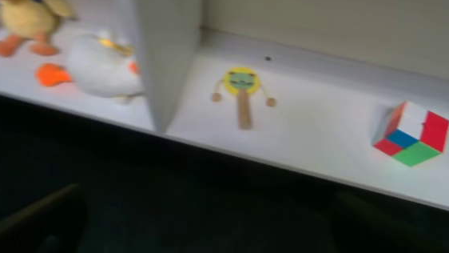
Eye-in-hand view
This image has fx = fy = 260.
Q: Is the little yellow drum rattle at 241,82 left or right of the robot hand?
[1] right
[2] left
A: [1]
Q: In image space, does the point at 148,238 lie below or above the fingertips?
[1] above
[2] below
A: [2]
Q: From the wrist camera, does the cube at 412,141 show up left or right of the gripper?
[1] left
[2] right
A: [2]
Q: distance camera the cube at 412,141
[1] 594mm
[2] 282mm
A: [2]
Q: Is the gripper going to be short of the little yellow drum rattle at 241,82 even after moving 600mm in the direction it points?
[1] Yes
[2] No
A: [2]
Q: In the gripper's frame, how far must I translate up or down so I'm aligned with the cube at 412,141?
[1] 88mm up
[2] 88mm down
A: [2]
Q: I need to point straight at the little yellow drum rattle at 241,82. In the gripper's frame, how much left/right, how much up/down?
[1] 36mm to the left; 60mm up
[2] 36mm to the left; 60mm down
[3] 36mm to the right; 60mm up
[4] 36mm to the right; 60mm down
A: [4]
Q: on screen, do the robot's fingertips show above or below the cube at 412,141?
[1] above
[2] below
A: [2]
